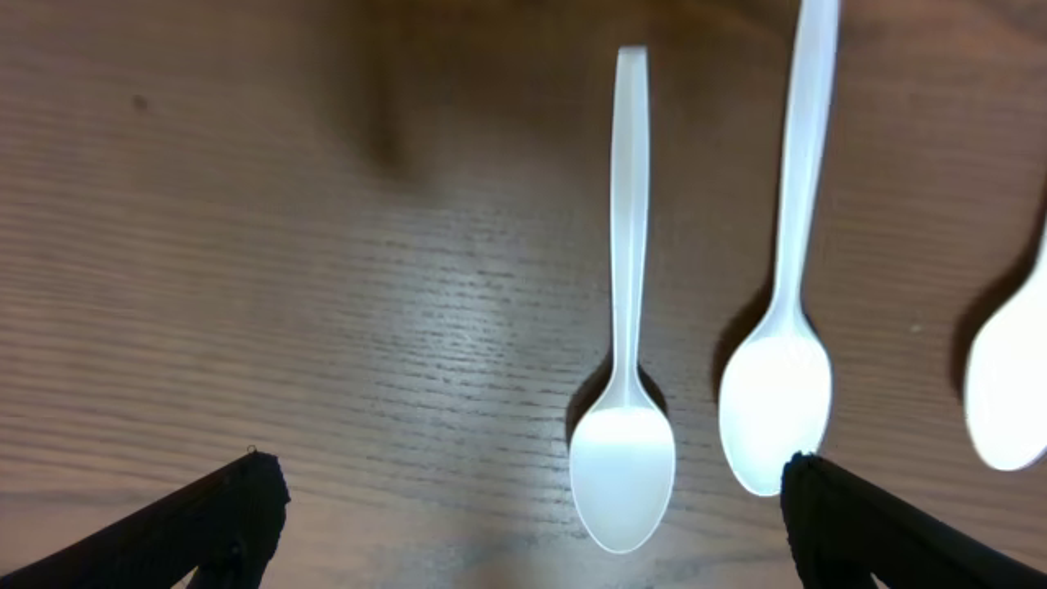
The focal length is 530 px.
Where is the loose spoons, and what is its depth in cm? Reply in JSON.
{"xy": [624, 467], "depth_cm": 18.4}
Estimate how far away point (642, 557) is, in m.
0.214
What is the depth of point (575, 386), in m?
0.187
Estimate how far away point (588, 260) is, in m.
0.171
